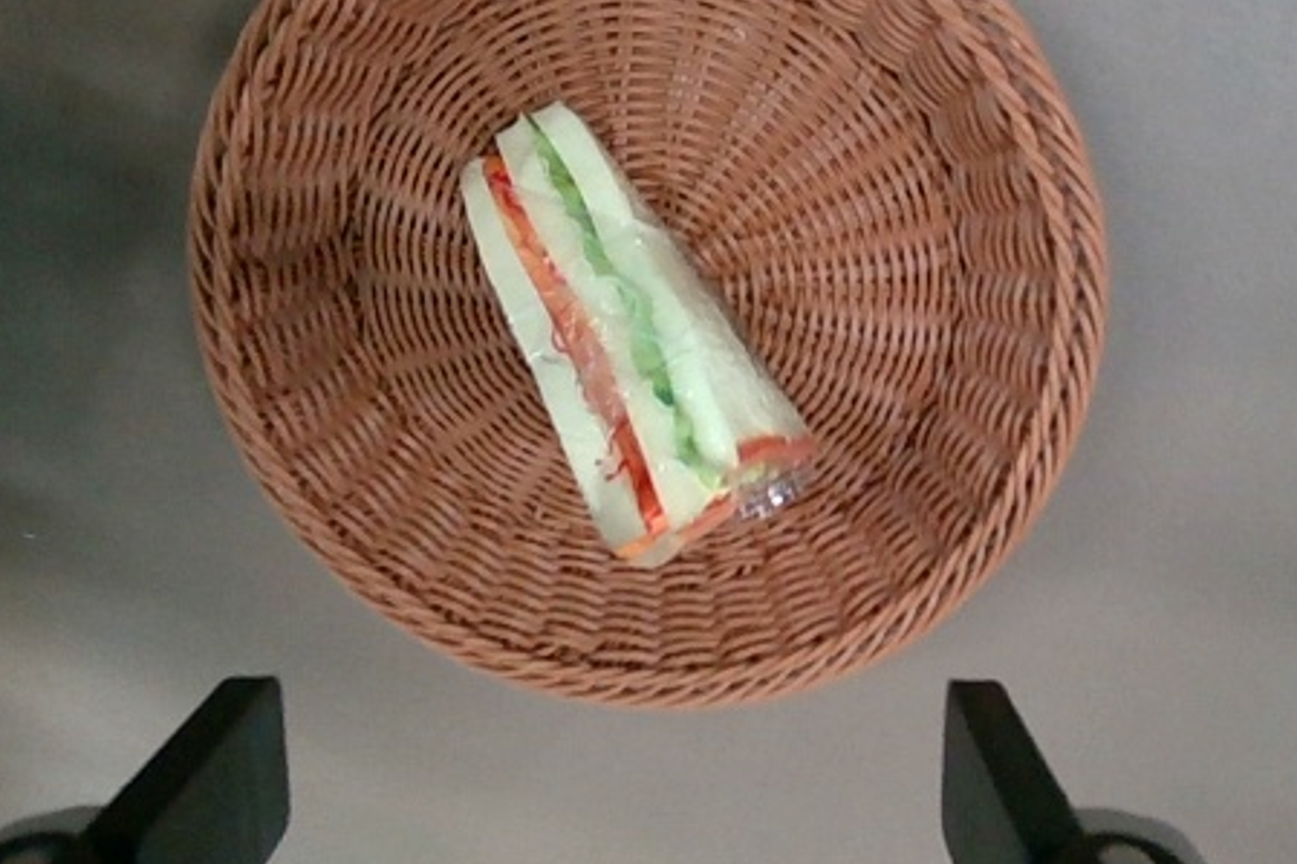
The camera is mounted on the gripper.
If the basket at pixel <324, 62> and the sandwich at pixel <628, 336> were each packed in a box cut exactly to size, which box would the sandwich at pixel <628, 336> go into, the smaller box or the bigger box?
the smaller box
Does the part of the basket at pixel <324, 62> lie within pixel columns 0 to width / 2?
yes
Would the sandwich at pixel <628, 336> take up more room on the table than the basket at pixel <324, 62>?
no
